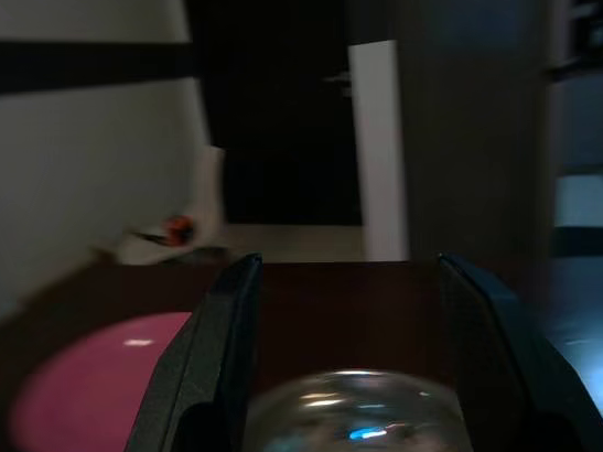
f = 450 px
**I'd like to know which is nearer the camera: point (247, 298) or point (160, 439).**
point (160, 439)

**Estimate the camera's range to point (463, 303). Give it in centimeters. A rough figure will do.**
9

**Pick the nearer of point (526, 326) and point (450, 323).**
point (526, 326)

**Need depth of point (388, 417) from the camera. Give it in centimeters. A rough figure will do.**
35

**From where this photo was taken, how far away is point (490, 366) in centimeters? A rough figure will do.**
8

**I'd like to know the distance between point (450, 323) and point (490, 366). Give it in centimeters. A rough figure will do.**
2

